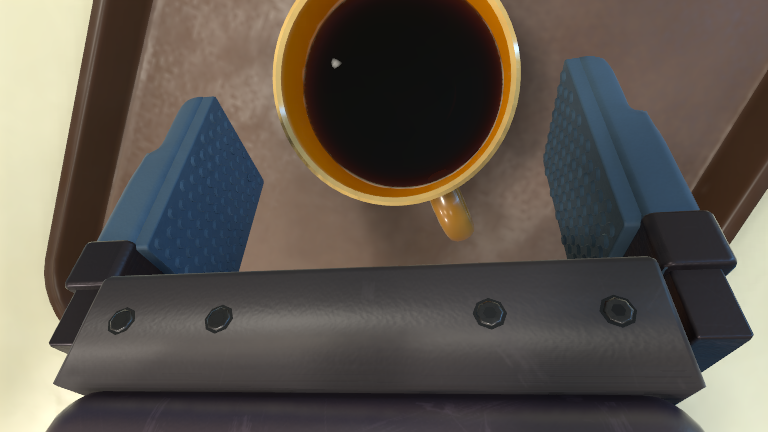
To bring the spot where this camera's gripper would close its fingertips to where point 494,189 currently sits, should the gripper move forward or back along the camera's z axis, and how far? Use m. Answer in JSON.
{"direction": "forward", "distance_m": 0.085}

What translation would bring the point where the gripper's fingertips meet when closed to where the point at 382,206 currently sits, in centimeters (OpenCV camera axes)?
(-0.2, 2.1, 9.5)

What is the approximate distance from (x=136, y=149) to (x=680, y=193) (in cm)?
25.3

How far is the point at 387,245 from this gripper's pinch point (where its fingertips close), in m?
0.108

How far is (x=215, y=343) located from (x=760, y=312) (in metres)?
0.261

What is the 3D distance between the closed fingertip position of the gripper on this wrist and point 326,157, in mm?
53

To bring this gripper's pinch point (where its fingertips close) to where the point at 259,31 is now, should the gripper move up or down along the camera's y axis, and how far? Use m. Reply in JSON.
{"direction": "up", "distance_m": 0.067}

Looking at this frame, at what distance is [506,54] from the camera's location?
14.7cm

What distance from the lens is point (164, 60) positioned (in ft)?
0.730

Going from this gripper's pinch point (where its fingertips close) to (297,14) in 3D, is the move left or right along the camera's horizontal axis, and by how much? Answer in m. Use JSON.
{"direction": "left", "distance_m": 0.031}

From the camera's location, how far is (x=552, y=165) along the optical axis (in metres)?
0.122

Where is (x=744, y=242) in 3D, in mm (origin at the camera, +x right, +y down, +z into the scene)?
(176, 13, 205)

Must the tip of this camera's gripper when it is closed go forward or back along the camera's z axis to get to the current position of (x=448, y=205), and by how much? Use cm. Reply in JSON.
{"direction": "forward", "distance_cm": 2.7}

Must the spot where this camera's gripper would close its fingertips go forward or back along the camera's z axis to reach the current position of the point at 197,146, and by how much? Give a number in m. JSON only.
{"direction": "back", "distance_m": 0.018}

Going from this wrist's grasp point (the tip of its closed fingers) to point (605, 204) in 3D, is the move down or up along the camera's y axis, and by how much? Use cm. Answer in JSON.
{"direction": "down", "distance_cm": 2.4}

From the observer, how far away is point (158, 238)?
0.093 m

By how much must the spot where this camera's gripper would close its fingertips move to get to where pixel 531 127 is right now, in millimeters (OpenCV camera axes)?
(70, -17, 75)

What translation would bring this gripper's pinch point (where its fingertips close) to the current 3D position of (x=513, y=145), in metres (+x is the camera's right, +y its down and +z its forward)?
(0.062, -0.008, 0.078)

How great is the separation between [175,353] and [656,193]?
88mm

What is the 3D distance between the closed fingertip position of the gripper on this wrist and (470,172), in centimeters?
3.5
